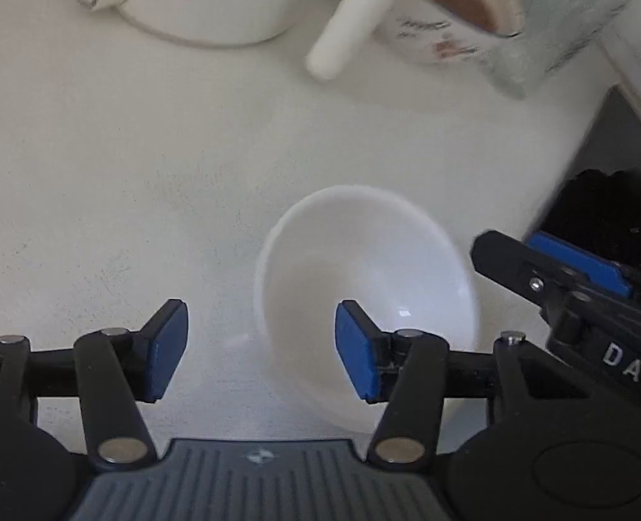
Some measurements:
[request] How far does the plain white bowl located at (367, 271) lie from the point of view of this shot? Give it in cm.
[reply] Its depth is about 23.1 centimetres.
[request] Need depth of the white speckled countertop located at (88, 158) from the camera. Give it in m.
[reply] The camera is 0.227 metres from the white speckled countertop located at (88, 158).
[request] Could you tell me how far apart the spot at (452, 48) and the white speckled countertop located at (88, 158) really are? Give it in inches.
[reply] Around 10.6 inches, point to point.
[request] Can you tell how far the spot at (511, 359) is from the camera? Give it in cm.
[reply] Somewhere near 9.3 centimetres.
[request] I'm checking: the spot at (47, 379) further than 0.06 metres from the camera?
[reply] Yes.
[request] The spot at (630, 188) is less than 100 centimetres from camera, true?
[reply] Yes.
